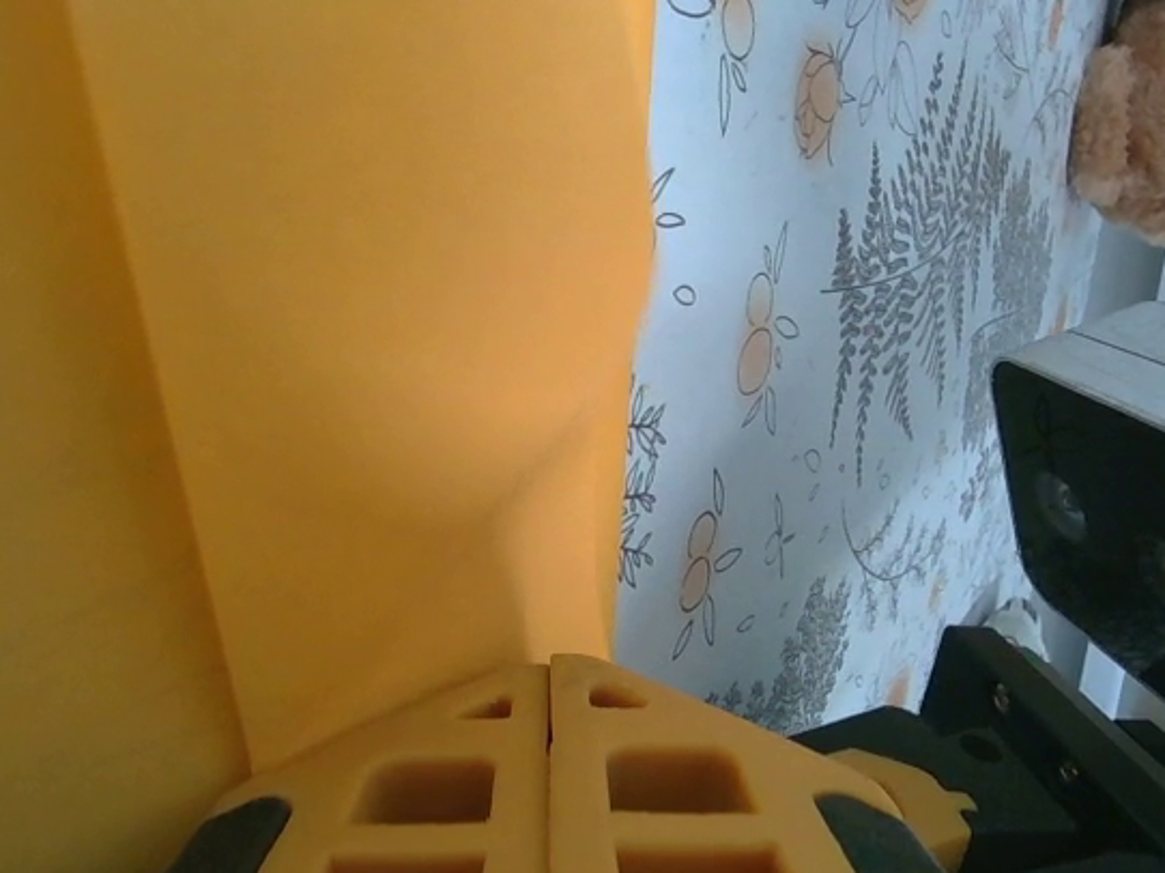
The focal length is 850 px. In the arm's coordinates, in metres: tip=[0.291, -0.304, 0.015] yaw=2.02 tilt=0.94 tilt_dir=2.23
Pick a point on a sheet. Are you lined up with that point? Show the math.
Sheet: pixel (327, 259)
Going straight down, the gripper lands at: (506, 682)
Error right in the image ≈ -0.021 m
Error up in the image ≈ 0.050 m
Image right, in the arm's axes = (cos(yaw), sin(yaw)) = (cos(2.02), sin(2.02)) = (-0.434, 0.901)
Image up, in the arm's axes = (-sin(yaw), cos(yaw)) = (-0.901, -0.434)
Move = error right * image right + error up * image up = -0.021 * (-0.434, 0.901) + 0.050 * (-0.901, -0.434) = (-0.036, -0.041) m
Goal = tip + move = (0.291, -0.304) + (-0.036, -0.041) = (0.255, -0.345) m
Distance to move = sqrt((-0.036)^2 + (-0.041)^2) = 0.055 m
Lined up (within 0.02 m)? 0.055 >= 0.02, so no
